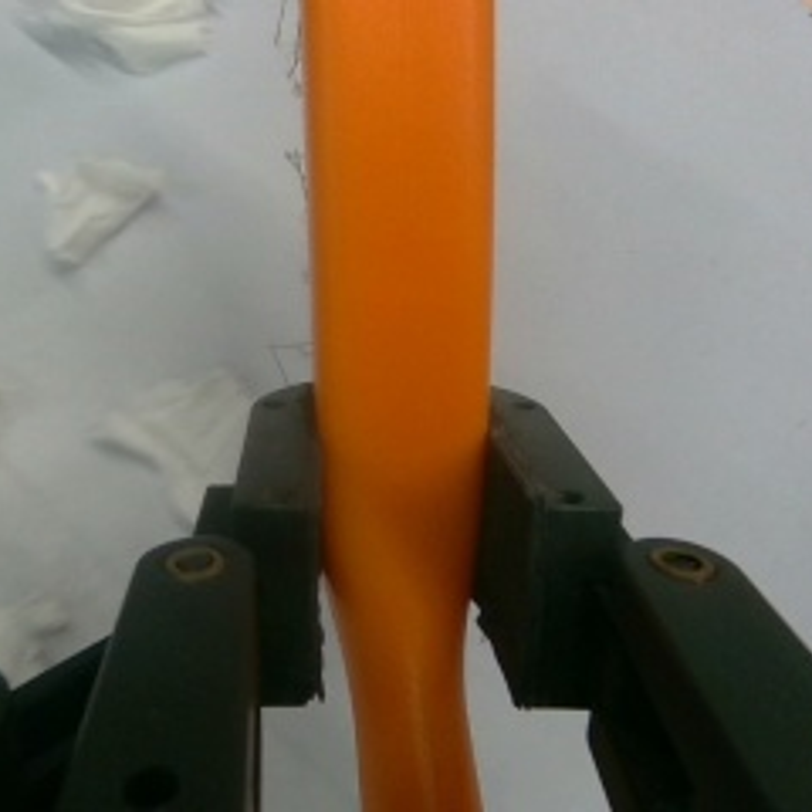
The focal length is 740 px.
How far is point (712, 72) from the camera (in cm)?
25.0
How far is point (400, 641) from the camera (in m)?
0.093
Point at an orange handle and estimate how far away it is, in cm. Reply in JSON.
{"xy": [394, 52], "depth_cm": 7.9}
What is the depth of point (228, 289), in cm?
21.9
